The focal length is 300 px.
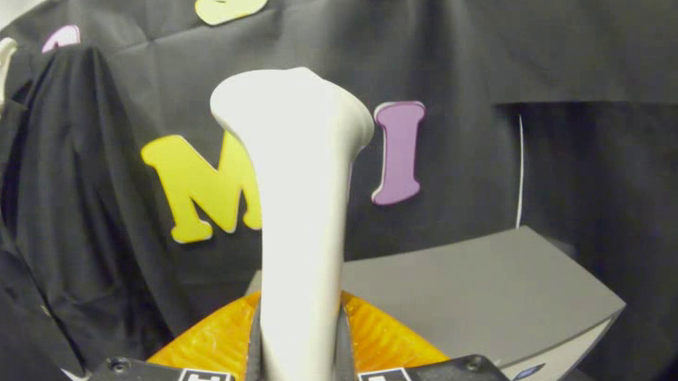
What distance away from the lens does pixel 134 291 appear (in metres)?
0.313

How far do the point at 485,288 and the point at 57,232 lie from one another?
0.588 meters

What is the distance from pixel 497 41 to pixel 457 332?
0.684 m

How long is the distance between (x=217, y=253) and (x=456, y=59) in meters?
0.853

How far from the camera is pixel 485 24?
0.572 m

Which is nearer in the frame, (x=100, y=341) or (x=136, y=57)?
(x=100, y=341)

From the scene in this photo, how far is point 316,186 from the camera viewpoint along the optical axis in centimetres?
12.8

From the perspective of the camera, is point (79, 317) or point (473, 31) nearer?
point (79, 317)

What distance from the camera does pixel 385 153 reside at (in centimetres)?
71.8

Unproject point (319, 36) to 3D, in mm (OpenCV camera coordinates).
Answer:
(-36, -411, 620)

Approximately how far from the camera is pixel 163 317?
336mm

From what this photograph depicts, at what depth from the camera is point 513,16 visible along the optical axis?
459 mm

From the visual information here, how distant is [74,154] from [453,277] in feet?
1.833

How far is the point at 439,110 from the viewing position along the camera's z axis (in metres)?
0.698

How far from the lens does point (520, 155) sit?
28.60 inches

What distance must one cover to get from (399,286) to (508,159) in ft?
1.761

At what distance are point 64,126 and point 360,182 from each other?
622 mm

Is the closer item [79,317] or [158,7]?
[79,317]

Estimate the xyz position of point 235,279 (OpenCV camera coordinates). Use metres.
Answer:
(-0.279, 0.290, 0.774)

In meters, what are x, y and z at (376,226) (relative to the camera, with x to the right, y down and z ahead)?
(0.096, 0.104, 0.761)

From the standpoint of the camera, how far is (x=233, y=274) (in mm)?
769
